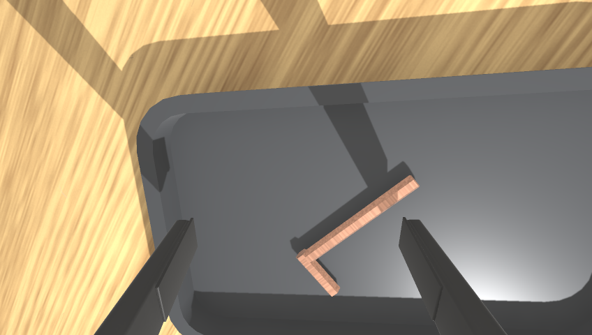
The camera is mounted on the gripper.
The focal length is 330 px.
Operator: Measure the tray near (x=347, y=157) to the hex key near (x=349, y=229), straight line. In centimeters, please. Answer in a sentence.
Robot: The vector from the tray near (x=347, y=157) to the hex key near (x=349, y=229) has a length of 3.2 cm.
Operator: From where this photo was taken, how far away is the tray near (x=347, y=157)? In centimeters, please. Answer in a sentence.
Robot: The z-distance from the camera to the tray near (x=347, y=157) is 14.3 cm.
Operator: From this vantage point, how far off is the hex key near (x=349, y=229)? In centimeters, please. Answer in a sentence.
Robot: The estimated depth of the hex key near (x=349, y=229) from the camera is 14.5 cm.
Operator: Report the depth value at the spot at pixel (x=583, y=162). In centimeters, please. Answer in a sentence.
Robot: The distance between the lens and the spot at pixel (x=583, y=162) is 13.0 cm.
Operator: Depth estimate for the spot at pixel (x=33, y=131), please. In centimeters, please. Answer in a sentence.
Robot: The distance from the camera to the spot at pixel (x=33, y=131) is 16.5 cm.
